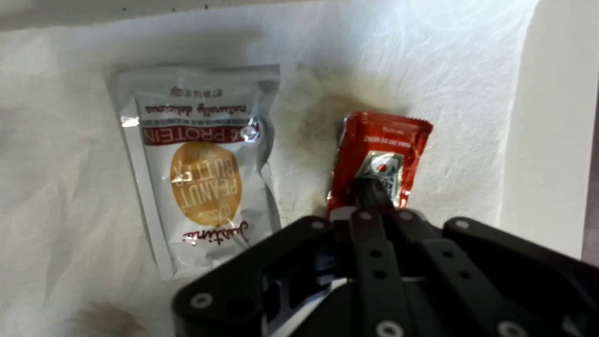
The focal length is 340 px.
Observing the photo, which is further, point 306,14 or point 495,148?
point 495,148

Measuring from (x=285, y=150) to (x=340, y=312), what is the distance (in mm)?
90

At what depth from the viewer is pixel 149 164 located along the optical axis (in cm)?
15.1

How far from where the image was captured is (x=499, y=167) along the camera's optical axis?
0.17m

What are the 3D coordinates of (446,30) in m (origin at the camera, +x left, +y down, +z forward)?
(-0.059, -0.056, 0.139)

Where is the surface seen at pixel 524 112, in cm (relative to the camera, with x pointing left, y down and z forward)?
(-10.4, -2.7, 16.0)

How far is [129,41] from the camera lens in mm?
142

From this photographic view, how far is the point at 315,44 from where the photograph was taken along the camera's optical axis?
144mm

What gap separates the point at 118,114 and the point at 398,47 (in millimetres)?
125

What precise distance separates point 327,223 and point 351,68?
0.07 meters

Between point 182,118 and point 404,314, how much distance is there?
0.375 ft

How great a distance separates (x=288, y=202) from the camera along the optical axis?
170 mm

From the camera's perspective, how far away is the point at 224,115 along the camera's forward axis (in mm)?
144

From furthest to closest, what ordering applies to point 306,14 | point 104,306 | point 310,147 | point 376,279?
point 104,306, point 310,147, point 306,14, point 376,279

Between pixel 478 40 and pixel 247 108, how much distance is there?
0.326 feet

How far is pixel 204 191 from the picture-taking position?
0.16 m

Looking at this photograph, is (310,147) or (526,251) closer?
(526,251)

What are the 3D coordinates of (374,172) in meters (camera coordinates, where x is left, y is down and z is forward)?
(-0.033, 0.001, 0.155)

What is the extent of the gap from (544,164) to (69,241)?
0.778 ft

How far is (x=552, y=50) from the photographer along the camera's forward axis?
5.98 inches

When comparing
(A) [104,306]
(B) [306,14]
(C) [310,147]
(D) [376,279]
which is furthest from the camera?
(A) [104,306]

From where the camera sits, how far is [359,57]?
5.79 inches

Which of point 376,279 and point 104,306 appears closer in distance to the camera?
point 376,279
